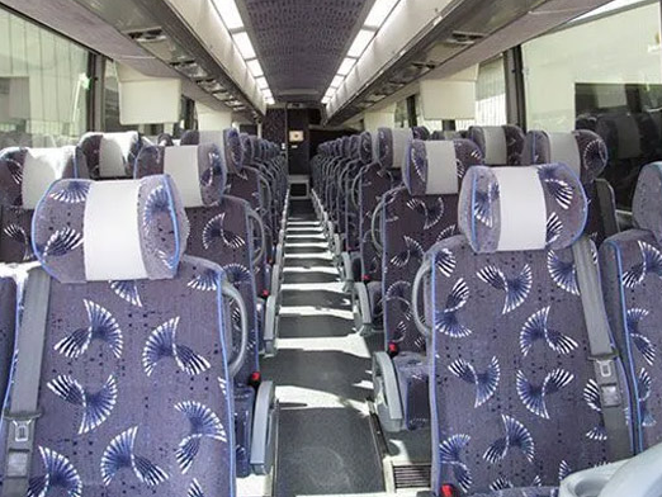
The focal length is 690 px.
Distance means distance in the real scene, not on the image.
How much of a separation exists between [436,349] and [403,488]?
1351 millimetres

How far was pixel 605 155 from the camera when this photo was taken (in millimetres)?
4448

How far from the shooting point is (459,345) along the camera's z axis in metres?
2.24

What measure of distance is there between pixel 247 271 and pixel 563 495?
258 centimetres

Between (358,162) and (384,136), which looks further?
(358,162)

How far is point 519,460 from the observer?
225cm

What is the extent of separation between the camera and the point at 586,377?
226 centimetres

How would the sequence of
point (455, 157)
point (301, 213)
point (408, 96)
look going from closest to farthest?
point (455, 157), point (408, 96), point (301, 213)

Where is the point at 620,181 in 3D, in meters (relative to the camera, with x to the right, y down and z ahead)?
(2.34, -0.54, 5.57)

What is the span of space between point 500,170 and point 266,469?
1.50 metres

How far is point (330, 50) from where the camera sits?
9.06 meters

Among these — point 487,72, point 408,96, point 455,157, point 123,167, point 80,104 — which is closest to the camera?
point 455,157

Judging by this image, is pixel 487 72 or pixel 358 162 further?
pixel 487 72

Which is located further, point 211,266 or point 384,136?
point 384,136

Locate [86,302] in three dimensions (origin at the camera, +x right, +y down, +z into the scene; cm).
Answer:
(-68, 15, 192)

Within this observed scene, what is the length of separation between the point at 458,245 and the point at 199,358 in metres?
0.92

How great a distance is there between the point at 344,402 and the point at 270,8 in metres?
3.78

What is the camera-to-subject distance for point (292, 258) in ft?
34.2

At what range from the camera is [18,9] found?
4.38 metres

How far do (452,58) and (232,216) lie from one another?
4.48m

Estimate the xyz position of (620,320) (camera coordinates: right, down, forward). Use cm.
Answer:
(97, 24, 231)

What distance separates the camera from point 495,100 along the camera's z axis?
8686 millimetres

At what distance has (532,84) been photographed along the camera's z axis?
736 centimetres
